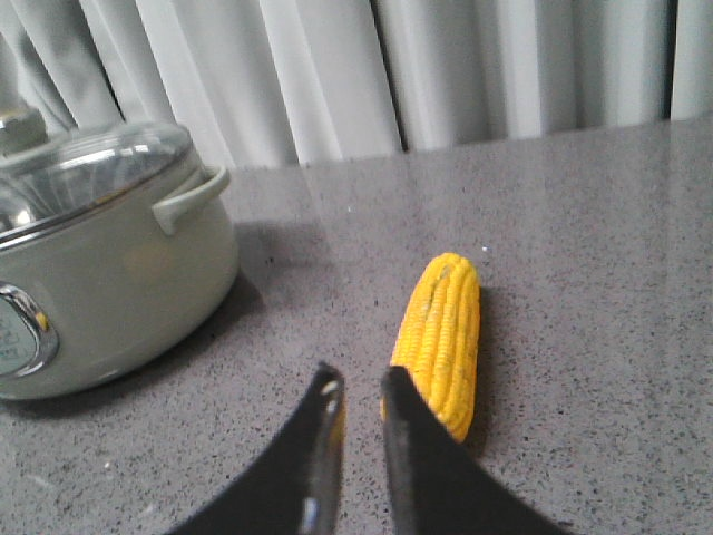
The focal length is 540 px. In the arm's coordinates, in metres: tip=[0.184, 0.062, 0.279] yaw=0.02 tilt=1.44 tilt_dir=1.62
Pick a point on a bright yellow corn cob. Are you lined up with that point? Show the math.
Bright yellow corn cob: at (437, 344)
Where the gripper would land if it went straight down: (364, 404)
Offset right in the picture ≈ 0.016 m
Offset up in the picture ≈ 0.153 m
Picture right, in the arm's axes = (cos(yaw), sin(yaw)) = (cos(0.02), sin(0.02)) = (1.000, 0.020)
Picture up, in the arm's axes = (-sin(yaw), cos(yaw)) = (-0.020, 1.000)
Move = offset right × picture right + offset up × picture up = 0.016 × (1.000, 0.020) + 0.153 × (-0.020, 1.000) = (0.013, 0.153) m
Goal = tip + move = (0.184, 0.062) + (0.013, 0.153) = (0.197, 0.215) m
Distance to move = √(0.013² + 0.153²) = 0.154 m
Lined up (within 0.02 m)? 0.154 ≥ 0.02, so no
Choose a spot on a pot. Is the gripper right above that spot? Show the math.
Pot: at (119, 247)
Where the gripper would land if it went straight down: (364, 404)
Offset right in the picture ≈ -0.175 m
Offset up in the picture ≈ 0.242 m
Picture right, in the arm's axes = (cos(yaw), sin(yaw)) = (cos(0.02), sin(0.02)) = (1.000, 0.020)
Picture up, in the arm's axes = (-sin(yaw), cos(yaw)) = (-0.020, 1.000)
Move = offset right × picture right + offset up × picture up = -0.175 × (1.000, 0.020) + 0.242 × (-0.020, 1.000) = (-0.180, 0.238) m
Goal = tip + move = (0.184, 0.062) + (-0.180, 0.238) = (0.004, 0.300) m
Distance to move = √((-0.180)² + 0.238²) = 0.298 m
Lined up (within 0.02 m)? 0.298 ≥ 0.02, so no
